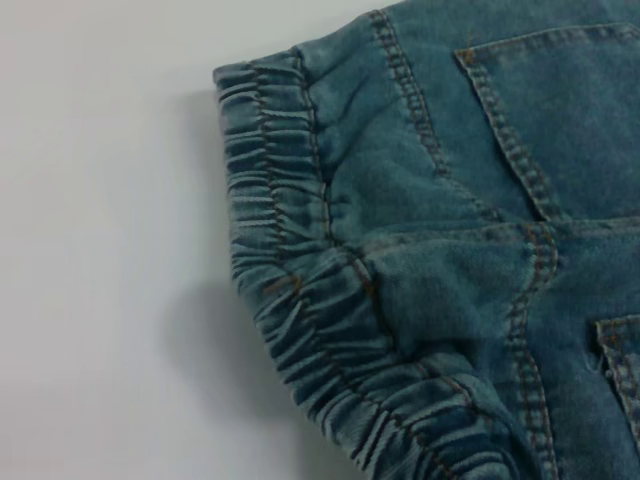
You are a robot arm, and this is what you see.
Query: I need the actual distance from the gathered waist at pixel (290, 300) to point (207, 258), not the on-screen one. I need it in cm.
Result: ~4.6 centimetres
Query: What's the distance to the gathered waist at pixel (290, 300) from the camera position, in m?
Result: ~0.255 metres
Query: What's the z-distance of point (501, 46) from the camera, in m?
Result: ~0.349 metres
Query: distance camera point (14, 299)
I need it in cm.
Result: ~25.6 centimetres
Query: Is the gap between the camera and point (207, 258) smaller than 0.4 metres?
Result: yes
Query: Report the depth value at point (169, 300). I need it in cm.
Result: ~26.4 centimetres
